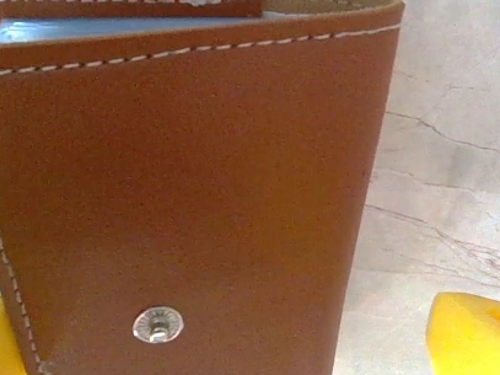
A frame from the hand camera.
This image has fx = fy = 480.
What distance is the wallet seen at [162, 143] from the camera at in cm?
7.0 centimetres

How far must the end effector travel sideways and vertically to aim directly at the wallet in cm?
1.0 centimetres left, 4.1 centimetres up

